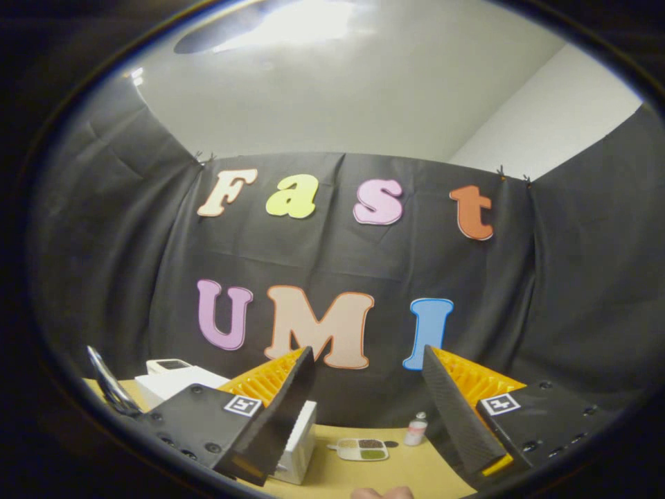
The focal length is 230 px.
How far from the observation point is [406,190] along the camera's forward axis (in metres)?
0.894

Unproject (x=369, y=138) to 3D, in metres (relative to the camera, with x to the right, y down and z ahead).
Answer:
(0.351, -1.366, 2.115)

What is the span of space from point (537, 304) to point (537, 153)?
3.248 feet

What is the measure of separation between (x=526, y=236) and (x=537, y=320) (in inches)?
17.55

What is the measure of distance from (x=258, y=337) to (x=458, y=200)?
1.042 meters

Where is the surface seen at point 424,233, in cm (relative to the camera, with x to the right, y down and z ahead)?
(36.1, -7.5, 82.1)

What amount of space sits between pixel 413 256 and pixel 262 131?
2240mm

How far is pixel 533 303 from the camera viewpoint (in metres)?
0.631

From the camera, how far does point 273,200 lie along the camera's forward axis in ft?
2.963

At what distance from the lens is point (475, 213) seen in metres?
0.815

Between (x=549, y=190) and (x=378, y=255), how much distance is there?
923 millimetres

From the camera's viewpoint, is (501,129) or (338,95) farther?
(338,95)

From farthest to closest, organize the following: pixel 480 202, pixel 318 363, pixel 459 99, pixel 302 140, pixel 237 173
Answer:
pixel 302 140
pixel 459 99
pixel 237 173
pixel 480 202
pixel 318 363

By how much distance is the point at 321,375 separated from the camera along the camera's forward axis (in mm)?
688

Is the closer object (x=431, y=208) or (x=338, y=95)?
(x=431, y=208)

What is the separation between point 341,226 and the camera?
858mm

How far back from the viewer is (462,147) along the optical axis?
1811mm

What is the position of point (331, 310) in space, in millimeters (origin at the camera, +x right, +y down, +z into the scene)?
(-8, 243, 763)

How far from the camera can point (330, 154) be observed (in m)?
0.980

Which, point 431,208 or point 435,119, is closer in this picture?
point 431,208

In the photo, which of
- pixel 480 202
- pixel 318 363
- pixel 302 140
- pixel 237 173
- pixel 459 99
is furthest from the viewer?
pixel 302 140

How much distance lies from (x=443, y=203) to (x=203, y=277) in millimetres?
1087

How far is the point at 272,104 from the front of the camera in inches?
65.73
